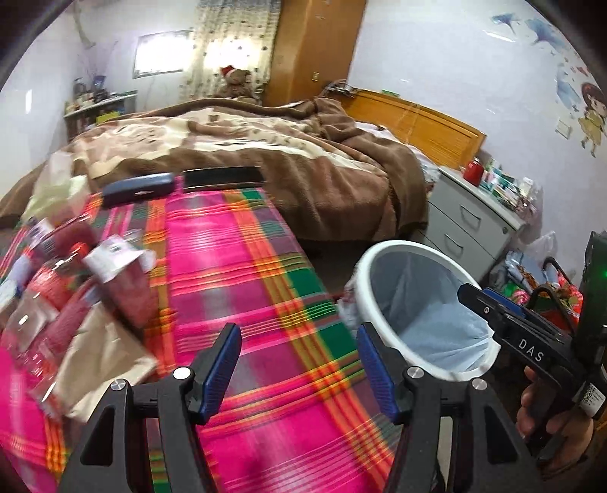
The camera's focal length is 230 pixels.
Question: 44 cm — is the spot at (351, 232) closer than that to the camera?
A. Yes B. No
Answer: B. No

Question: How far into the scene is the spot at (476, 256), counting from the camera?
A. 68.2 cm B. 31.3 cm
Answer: A. 68.2 cm

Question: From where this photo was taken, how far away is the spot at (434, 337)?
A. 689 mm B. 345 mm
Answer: B. 345 mm

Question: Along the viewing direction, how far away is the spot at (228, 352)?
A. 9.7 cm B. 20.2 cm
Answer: A. 9.7 cm

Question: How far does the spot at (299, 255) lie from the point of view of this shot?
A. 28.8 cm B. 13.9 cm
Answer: A. 28.8 cm

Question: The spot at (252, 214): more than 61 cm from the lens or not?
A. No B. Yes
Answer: A. No

